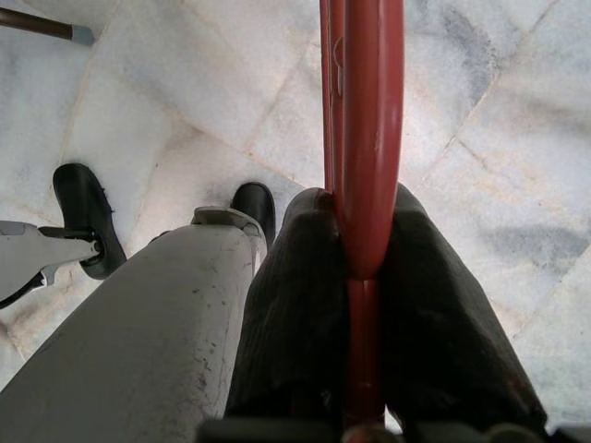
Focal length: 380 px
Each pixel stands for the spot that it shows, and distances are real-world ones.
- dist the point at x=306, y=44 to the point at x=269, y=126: 14.1 centimeters.
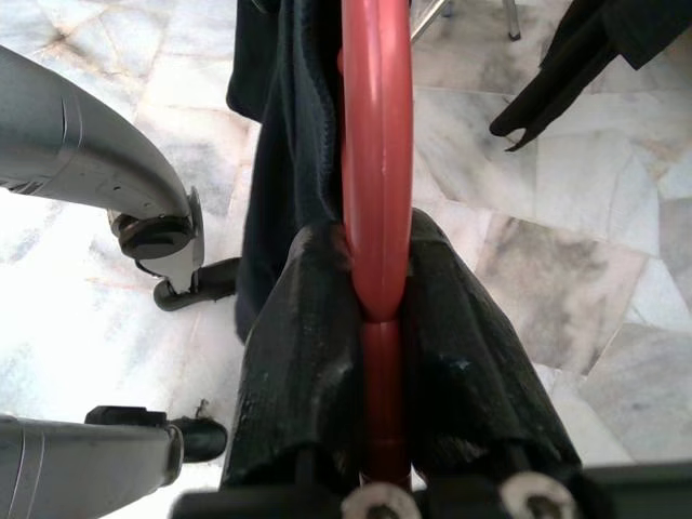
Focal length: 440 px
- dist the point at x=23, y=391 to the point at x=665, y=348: 126.0 centimeters.
